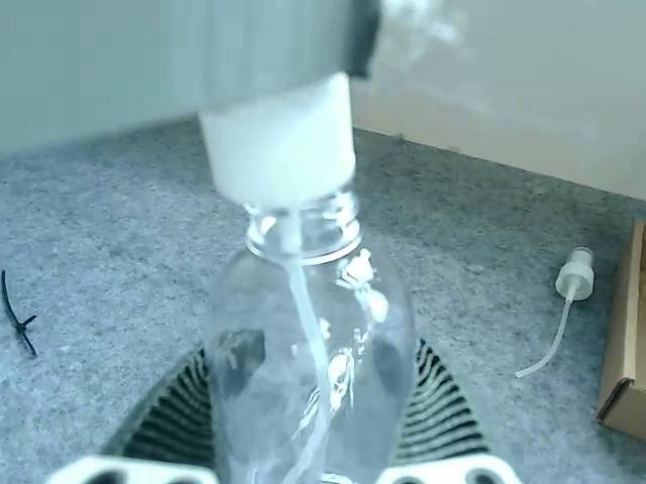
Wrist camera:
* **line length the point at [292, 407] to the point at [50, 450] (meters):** 0.228
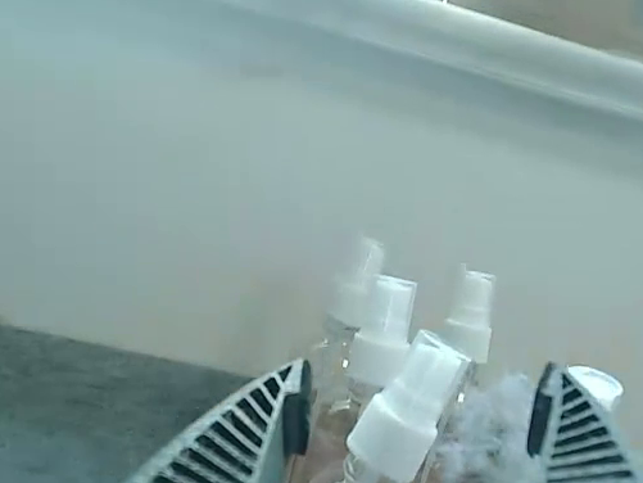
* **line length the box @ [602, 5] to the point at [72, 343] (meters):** 0.421
